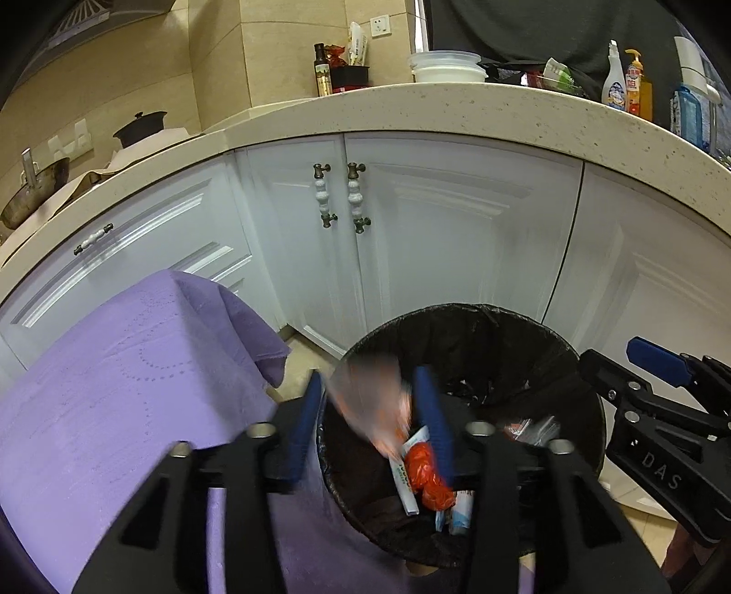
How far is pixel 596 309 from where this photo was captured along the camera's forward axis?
0.266 meters

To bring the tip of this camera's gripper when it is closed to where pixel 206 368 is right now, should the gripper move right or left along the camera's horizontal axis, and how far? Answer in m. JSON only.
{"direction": "left", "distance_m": 0.135}

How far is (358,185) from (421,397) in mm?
364

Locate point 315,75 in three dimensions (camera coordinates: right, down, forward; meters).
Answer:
(-0.167, -0.708, 0.627)

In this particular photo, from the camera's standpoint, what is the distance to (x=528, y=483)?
2.39 inches

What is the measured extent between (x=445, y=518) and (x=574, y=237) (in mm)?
335

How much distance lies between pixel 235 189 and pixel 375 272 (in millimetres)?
464

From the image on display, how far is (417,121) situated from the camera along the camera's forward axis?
10.50 inches

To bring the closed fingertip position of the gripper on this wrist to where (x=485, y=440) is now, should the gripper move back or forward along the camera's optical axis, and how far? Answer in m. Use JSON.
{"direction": "back", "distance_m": 0.061}

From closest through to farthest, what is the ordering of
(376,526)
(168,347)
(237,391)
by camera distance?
(376,526), (168,347), (237,391)

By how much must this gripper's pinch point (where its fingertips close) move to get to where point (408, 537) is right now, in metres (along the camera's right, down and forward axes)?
(0.031, 0.150, 0.037)

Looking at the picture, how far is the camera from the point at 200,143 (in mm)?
492

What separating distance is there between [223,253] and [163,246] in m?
0.182

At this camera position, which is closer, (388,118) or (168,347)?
(168,347)

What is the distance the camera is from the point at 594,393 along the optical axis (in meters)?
0.197

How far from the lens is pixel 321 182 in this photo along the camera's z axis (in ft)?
1.393

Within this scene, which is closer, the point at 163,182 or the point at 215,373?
the point at 215,373

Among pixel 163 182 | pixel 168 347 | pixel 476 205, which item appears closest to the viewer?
pixel 168 347

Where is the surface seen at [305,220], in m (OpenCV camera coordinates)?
(-0.133, -0.180, 0.552)

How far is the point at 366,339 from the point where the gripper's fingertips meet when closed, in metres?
0.160

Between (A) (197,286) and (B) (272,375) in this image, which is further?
(B) (272,375)

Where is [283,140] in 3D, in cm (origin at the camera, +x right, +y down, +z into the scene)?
(-16.6, -31.9, 44.9)

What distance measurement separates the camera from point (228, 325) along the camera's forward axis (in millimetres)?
396

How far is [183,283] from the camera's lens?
32.4cm

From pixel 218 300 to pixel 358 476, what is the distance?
1.084 feet

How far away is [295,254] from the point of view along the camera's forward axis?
0.665 m

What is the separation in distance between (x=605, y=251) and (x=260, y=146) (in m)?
0.647
